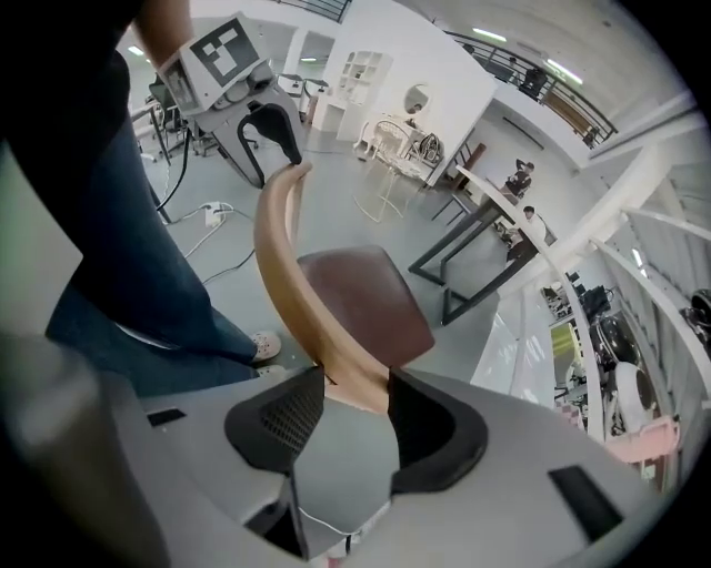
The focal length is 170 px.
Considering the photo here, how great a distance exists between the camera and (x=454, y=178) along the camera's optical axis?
3.228 m

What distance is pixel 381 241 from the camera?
1289mm

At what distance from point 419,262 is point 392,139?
2.439m

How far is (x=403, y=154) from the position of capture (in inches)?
85.56

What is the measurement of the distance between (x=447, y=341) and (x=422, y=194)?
218.8 centimetres

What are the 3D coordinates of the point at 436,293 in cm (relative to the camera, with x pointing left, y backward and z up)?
(-59.3, -118.7, -5.8)

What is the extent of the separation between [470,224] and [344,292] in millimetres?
814

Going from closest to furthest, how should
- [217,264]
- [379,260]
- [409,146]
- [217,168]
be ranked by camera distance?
[379,260] → [217,264] → [217,168] → [409,146]

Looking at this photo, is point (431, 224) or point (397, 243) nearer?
point (397, 243)

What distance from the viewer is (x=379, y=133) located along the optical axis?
2.176 m

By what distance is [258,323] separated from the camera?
67.3cm

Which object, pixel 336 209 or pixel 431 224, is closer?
pixel 336 209

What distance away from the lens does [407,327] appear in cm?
44.8

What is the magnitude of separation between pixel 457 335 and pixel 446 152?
8.752 ft

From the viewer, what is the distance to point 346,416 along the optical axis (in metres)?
0.614

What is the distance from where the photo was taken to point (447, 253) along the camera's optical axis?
156.7cm

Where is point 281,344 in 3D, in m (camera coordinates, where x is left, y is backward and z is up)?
(0.326, -0.671, -0.256)

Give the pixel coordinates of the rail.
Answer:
[279,256]
